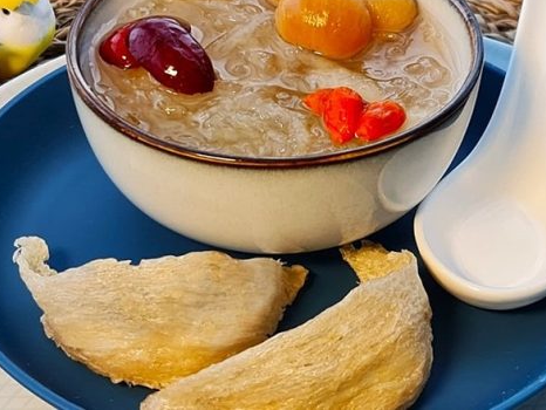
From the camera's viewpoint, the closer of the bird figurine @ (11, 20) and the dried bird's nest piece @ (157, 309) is the dried bird's nest piece.
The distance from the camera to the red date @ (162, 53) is 42 cm.
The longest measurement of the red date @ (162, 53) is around 3 cm.
